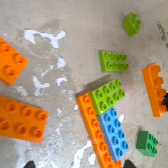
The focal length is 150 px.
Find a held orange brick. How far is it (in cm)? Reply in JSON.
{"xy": [154, 89], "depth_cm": 19.7}
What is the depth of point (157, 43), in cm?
41.7
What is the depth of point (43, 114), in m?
0.157
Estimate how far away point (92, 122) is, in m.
0.201
